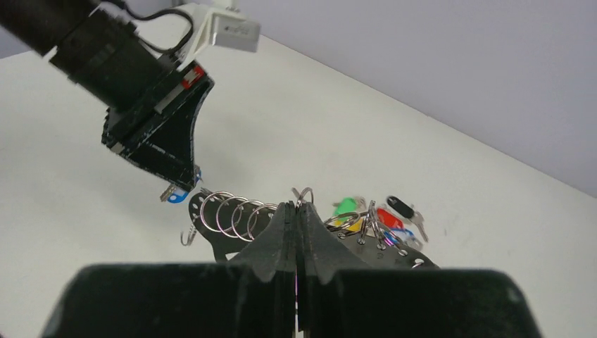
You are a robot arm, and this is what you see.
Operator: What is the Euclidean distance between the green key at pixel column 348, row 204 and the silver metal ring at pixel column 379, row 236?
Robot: 6.4 cm
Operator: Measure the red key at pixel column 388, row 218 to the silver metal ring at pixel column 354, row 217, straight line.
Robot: 5.3 cm
